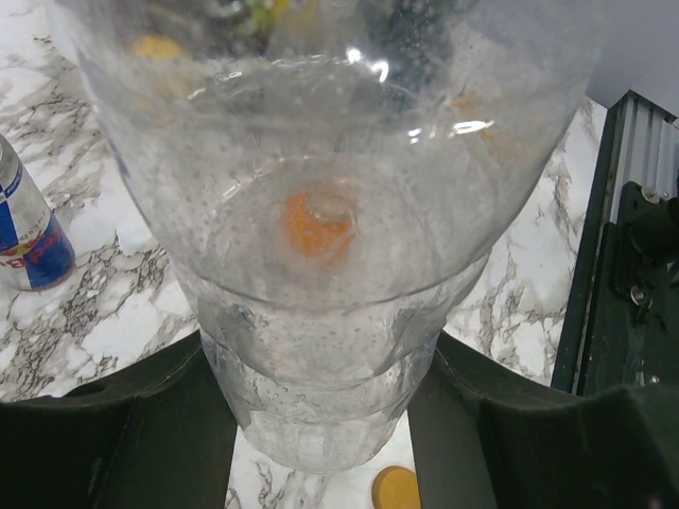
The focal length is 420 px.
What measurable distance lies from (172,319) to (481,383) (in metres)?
0.308

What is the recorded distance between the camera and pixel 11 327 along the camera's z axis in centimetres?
30.2

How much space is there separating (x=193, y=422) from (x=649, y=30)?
31.74 inches

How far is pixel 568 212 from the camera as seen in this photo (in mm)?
526

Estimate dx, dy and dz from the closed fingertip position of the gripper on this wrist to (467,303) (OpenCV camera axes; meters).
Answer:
(0.134, 0.026, 0.274)

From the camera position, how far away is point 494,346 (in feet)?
1.347

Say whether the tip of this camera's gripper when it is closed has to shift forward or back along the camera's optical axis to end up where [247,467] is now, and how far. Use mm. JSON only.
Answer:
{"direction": "forward", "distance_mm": 157}

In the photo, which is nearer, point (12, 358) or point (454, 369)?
point (454, 369)

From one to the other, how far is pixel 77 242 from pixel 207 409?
30.9 centimetres

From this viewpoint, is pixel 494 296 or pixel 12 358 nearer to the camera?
pixel 12 358

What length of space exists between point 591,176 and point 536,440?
0.629m

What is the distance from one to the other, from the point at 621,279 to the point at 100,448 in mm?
568

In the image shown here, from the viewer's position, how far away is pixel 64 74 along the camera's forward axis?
0.409 m

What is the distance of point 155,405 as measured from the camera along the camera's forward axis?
73 millimetres

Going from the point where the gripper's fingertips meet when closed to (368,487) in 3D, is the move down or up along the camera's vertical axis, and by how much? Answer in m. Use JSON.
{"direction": "down", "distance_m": 0.159}

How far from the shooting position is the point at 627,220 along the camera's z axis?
21.36 inches

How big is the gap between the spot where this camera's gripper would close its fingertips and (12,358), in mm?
277

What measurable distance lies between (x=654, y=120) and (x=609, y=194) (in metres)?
0.232

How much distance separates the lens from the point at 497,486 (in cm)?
6.2

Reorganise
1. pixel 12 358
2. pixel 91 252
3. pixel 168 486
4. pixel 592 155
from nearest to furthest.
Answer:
pixel 168 486 → pixel 12 358 → pixel 91 252 → pixel 592 155

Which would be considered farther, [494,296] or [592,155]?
[592,155]

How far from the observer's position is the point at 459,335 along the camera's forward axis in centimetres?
40.5

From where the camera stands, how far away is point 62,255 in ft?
1.007

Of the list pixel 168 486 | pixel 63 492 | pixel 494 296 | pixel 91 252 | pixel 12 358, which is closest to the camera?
pixel 63 492

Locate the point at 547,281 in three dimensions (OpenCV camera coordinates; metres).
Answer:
(0.232, 0.025, 0.467)

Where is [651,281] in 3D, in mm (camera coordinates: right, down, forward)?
(379, 27, 502)

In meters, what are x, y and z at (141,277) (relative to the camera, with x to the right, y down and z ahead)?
(-0.167, 0.015, 0.344)
